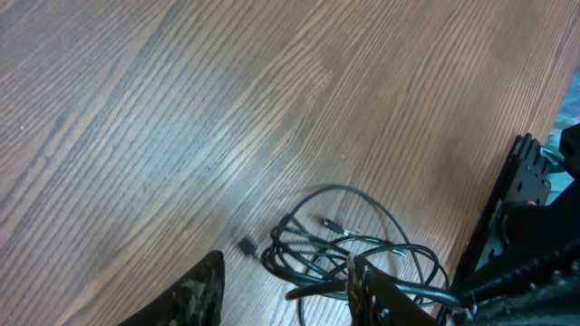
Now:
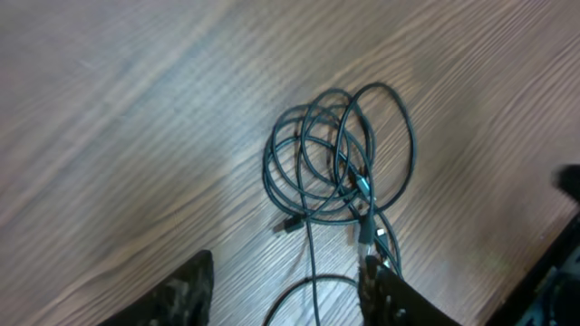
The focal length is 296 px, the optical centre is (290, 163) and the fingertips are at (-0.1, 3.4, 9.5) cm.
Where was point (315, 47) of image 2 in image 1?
[227, 63]
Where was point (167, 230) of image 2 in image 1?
[131, 255]
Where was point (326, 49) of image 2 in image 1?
[237, 63]
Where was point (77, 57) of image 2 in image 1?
[13, 123]
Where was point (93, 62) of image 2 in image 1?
[26, 123]
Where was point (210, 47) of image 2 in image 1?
[132, 86]
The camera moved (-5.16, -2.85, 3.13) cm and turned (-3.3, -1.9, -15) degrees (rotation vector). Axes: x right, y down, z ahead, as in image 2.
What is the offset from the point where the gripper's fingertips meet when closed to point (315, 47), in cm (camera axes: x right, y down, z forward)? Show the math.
Same point in image 1: (227, 63)
Lens distortion: small
Without the rotation = (227, 63) rotated by (3.3, 1.9, 15) degrees = (266, 32)
Disparity in x = 266 - 315 = -49 px
Pixels from centre = 266 - 290 = -24 px
Depth = (focal length × move right - pixels from centre × move ahead) / disparity = (296 × (-5.16) - (-24) × 3.13) / (-49) = (-1527.36 - (-75.12)) / (-49) = -1452.24 / (-49) = 29.6 cm
Right of the camera = (x - centre x) × depth / focal length = (315 - 290) × 29.6 / 296 = 2.5 cm
Down from the camera = (y - centre y) × depth / focal length = (47 - 163) × 29.6 / 296 = -11.6 cm
Offset = (right, down, depth) - fingertips = (2.5, -11.6, 29.6) - (-0.1, 3.4, 9.5) = (2.6, -15.0, 20.1) cm
Would closing now pinch that exact spot? no
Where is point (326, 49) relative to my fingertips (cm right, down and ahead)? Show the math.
Same point in image 1: (237, 63)
Lens distortion: small
Without the rotation = (237, 63) rotated by (3.3, 1.9, 15) degrees = (276, 35)
Disparity in x = 276 - 326 = -50 px
Pixels from centre = 276 - 290 = -14 px
Depth = (focal length × move right - pixels from centre × move ahead) / disparity = (296 × (-5.16) - (-14) × 3.13) / (-50) = (-1527.36 - (-43.82)) / (-50) = -1483.54 / (-50) = 29.7 cm
Right of the camera = (x - centre x) × depth / focal length = (326 - 290) × 29.7 / 296 = 3.6 cm
Down from the camera = (y - centre y) × depth / focal length = (49 - 163) × 29.7 / 296 = -11.4 cm
Offset = (right, down, depth) - fingertips = (3.6, -11.4, 29.7) - (-0.1, 3.4, 9.5) = (3.7, -14.8, 20.2) cm
Would closing now pinch that exact spot? no
